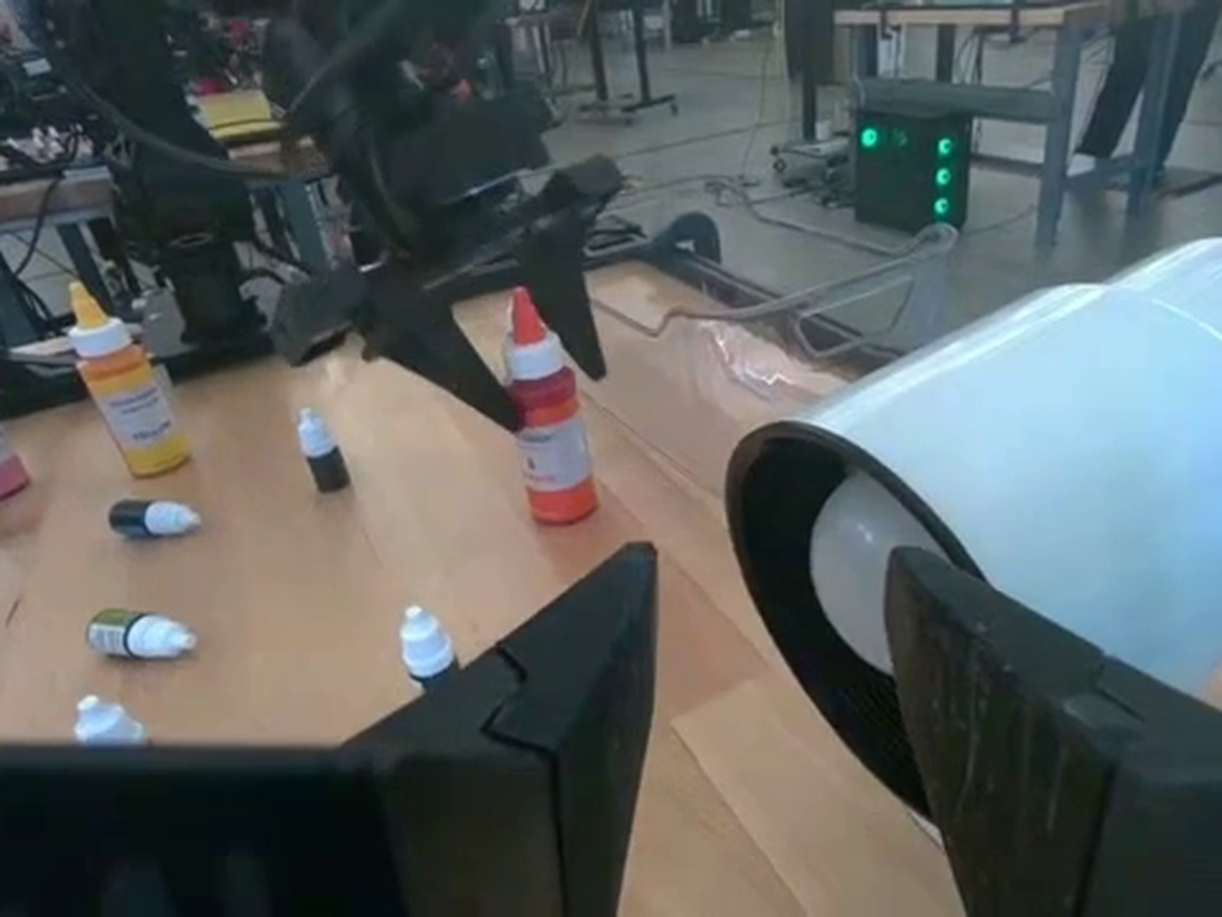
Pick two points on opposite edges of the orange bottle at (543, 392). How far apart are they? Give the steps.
Real span ≈ 11.7 cm
Endpoints: (524, 287), (567, 523)
Span in the image = √((567 − 524)² + (523 − 287)²) = 240 px
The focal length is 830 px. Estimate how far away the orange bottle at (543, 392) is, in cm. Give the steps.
Depth = focal length × real span / span in the image = 830 × 11.7 / 240 = 40.5 cm
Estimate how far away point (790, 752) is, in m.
0.276
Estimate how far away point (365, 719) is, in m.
0.315
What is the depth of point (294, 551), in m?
0.418
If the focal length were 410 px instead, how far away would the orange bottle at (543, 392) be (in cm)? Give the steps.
Depth = focal length × real span / span in the image = 410 × 11.7 / 240 = 20.0 cm
